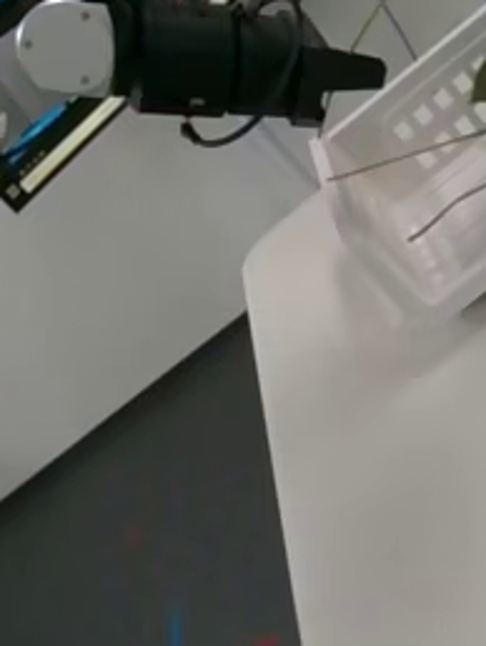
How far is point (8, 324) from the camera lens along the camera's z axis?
282.0cm

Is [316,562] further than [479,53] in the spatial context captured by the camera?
No

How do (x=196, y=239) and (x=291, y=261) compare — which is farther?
(x=196, y=239)

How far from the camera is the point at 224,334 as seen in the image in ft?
9.664

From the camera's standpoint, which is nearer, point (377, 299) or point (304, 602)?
point (304, 602)

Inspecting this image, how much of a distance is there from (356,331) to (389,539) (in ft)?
0.861

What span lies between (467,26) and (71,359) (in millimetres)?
2141

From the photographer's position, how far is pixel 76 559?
266.7cm

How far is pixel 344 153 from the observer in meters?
0.966

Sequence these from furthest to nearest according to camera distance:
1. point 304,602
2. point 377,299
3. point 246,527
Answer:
point 246,527, point 377,299, point 304,602

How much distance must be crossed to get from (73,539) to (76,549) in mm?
49

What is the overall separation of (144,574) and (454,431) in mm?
1796

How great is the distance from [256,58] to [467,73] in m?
0.304

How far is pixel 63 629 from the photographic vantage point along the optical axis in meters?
2.478

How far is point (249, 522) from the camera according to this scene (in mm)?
2239

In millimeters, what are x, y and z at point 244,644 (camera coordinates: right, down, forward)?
(7, 635, 1972)

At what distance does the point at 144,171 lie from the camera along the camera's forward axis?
103.21 inches

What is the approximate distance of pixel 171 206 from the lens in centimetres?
268.4

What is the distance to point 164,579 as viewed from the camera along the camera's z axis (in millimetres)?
2328

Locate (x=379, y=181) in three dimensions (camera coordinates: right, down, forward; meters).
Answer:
(0.139, -0.144, 0.989)

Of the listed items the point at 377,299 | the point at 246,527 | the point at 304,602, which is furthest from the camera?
the point at 246,527

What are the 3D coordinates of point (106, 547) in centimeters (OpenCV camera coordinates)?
(-34.3, 57.6, 261.1)

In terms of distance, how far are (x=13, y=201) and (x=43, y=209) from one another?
63.3cm
